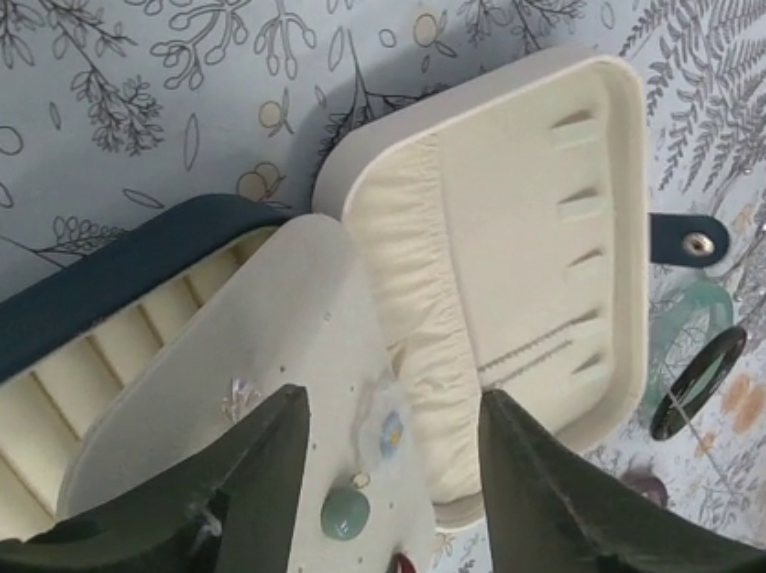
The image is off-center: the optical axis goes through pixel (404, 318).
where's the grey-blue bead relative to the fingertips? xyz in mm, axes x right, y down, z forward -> -11, 32, 41
